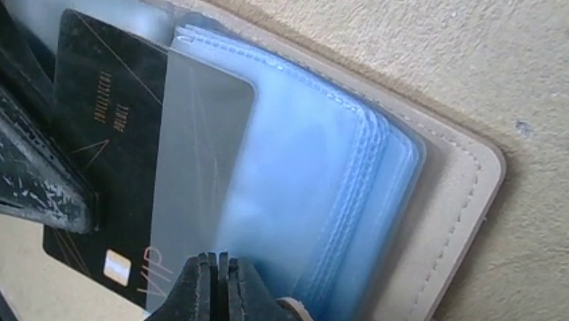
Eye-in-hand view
**Question:** Tell me if point (116,129) is nearer to the camera than 60 mm.
**Answer:** no

**Question:** Which sits closer to the camera, point (408,314) or point (133,140), in this frame?
**Answer:** Going with point (408,314).

**Question:** So how far away from us is point (275,108) in this picture, in mm?
**Answer:** About 128 mm from the camera.

